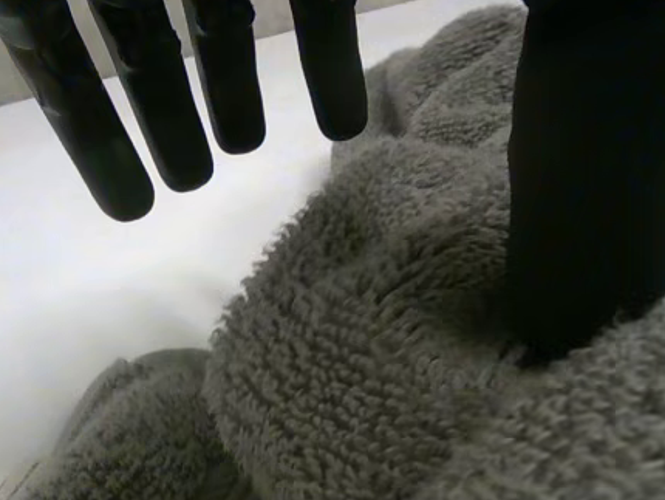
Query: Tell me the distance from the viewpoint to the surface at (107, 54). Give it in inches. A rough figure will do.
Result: 25 in, roughly.
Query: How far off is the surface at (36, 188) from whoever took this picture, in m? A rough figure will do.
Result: 0.42 m, roughly.
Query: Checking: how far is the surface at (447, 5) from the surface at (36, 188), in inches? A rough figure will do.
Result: Best guess: 25 in.
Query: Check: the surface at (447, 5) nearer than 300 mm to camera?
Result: Nope
